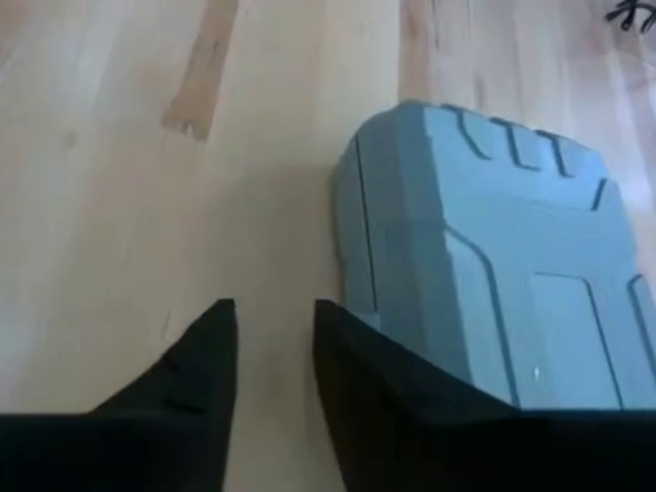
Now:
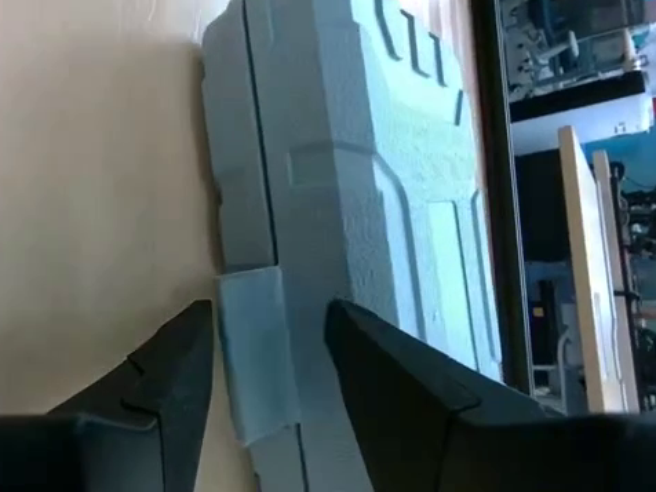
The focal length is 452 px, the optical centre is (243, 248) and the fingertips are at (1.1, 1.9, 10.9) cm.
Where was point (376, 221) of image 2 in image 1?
[445, 276]
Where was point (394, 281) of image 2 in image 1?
[464, 326]
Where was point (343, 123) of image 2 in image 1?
[417, 207]
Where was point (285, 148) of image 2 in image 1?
[381, 228]
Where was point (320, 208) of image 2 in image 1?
[402, 267]
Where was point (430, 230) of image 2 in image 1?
[534, 297]
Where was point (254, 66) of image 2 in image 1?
[362, 173]
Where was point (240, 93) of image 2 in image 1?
[355, 191]
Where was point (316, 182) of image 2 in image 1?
[399, 249]
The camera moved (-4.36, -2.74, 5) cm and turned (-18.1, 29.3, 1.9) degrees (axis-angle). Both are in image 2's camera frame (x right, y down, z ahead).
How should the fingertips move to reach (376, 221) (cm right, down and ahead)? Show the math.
In image 1: (445, 276)
Lens distortion: small
Without the rotation = (445, 276) rotated by (18.1, -29.3, -1.9) degrees = (201, 129)
Shift in x = 201 - 376 = -175 px
Pixels from centre = 201 - 243 = -42 px
Depth = (focal length * move right - pixels from centre * move ahead) / shift = (452 * (-4.36) - (-42) * 5) / (-175) = (-1970.72 - (-210)) / (-175) = -1760.72 / (-175) = 10.1 cm
Right of the camera = (x - centre x) * depth / focal length = (376 - 243) * 10.1 / 452 = 3.0 cm
Down from the camera = (y - centre y) * depth / focal length = (221 - 248) * 10.1 / 452 = -0.6 cm
Offset = (right, down, depth) - fingertips = (3.0, -0.6, 10.1) - (1.1, 1.9, 10.9) = (1.9, -2.5, -0.8) cm
If I closed now, would that point be between the fingertips? no
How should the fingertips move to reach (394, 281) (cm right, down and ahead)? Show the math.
In image 1: (464, 326)
Lens distortion: small
Without the rotation = (464, 326) rotated by (18.1, -29.3, -1.9) degrees = (215, 175)
Shift in x = 215 - 394 = -179 px
Pixels from centre = 215 - 243 = -28 px
Depth = (focal length * move right - pixels from centre * move ahead) / shift = (452 * (-4.36) - (-28) * 5) / (-179) = (-1970.72 - (-140)) / (-179) = -1830.72 / (-179) = 10.2 cm
Right of the camera = (x - centre x) * depth / focal length = (394 - 243) * 10.2 / 452 = 3.4 cm
Down from the camera = (y - centre y) * depth / focal length = (281 - 248) * 10.2 / 452 = 0.7 cm
Offset = (right, down, depth) - fingertips = (3.4, 0.7, 10.2) - (1.1, 1.9, 10.9) = (2.3, -1.2, -0.7) cm
If I closed now, would that point be between the fingertips? maybe
